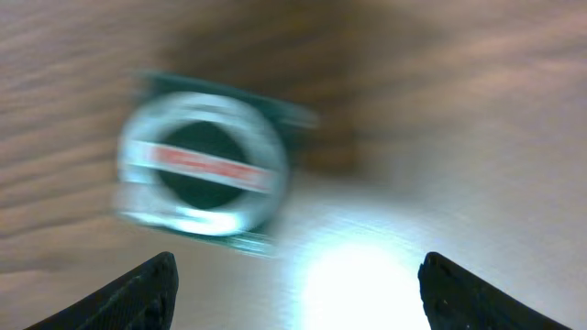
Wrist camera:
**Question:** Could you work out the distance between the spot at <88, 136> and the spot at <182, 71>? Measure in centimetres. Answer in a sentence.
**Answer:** The direct distance between the spot at <88, 136> and the spot at <182, 71> works out to 5.4 centimetres.

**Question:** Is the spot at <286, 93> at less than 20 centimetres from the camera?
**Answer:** Yes

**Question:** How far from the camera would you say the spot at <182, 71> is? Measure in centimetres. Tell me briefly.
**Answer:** The depth of the spot at <182, 71> is 13.2 centimetres.

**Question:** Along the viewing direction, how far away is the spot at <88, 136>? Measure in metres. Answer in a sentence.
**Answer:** Seen from the camera, the spot at <88, 136> lies at a depth of 0.138 metres.

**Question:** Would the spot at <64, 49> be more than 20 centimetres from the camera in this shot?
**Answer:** No

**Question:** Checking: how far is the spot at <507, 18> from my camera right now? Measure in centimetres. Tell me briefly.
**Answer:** The depth of the spot at <507, 18> is 12.4 centimetres.

